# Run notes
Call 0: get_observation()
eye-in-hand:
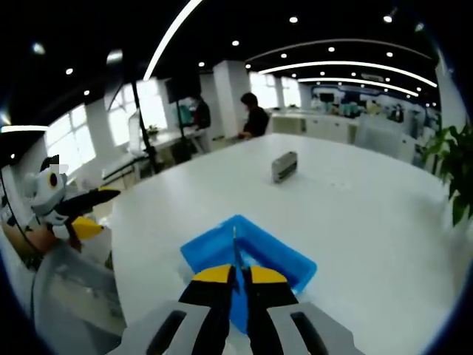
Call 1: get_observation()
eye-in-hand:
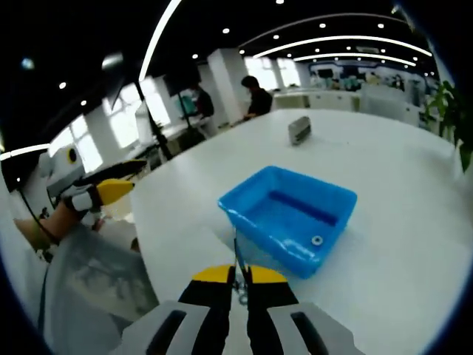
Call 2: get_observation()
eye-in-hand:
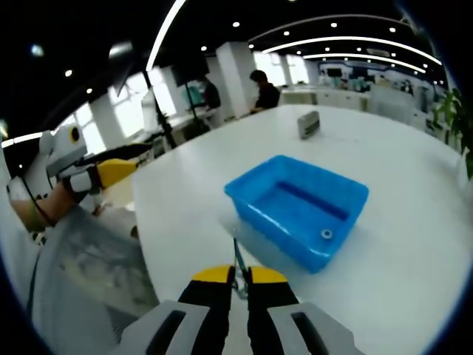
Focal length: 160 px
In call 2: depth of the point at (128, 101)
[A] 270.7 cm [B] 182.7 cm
A
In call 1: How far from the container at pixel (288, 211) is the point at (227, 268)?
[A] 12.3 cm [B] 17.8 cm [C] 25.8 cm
B
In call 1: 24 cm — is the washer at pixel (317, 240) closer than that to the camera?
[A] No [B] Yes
B
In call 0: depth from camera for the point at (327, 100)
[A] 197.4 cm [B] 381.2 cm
B
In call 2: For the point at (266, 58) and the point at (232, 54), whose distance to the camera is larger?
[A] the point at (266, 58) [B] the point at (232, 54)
A
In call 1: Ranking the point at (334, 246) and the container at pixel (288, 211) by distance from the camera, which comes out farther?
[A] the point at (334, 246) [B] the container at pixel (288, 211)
B
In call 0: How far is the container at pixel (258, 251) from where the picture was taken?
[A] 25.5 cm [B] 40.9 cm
A
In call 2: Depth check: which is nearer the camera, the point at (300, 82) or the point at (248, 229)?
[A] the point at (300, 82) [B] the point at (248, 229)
B
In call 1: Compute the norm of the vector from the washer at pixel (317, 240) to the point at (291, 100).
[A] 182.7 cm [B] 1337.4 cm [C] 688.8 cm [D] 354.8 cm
D
